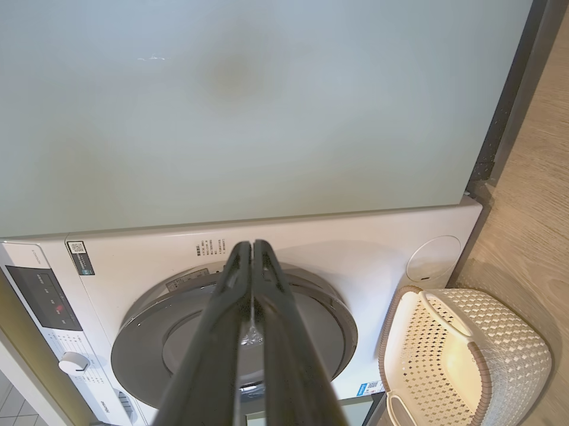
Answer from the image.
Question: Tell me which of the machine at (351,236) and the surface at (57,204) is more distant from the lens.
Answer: The machine at (351,236).

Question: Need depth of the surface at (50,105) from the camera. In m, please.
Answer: 0.298 metres.

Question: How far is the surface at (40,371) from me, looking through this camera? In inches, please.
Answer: 18.6 inches.

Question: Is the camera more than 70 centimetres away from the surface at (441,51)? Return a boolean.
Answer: False

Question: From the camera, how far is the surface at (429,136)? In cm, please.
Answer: 43.9 centimetres.

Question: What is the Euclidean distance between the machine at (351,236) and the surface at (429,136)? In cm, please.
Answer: 18.9 centimetres.

